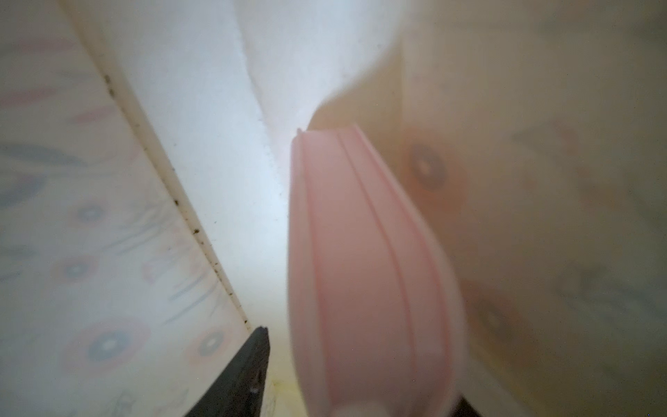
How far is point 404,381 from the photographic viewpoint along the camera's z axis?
0.214 ft

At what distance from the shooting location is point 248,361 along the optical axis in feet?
0.244

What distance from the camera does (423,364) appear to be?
67 millimetres

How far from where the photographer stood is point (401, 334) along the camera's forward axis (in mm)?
67

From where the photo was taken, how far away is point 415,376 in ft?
0.217

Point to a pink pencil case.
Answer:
(360, 270)
